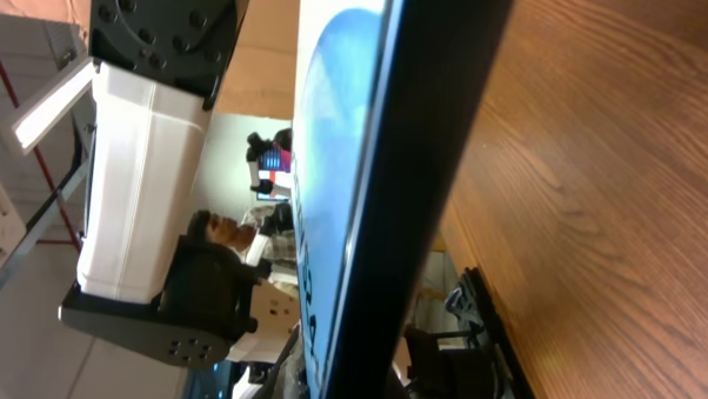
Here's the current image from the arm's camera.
What is the depth value of point (198, 91)? 18.7 cm
How far is point (134, 365) from me, looking through this camera? 366.0 cm
Point (245, 353) and point (165, 138): distance? 19.2 cm
How much farther than point (245, 353) is point (65, 71) from the camera? 267.6 cm
Tell me the distance from the viewpoint to point (253, 298). 32.6 cm
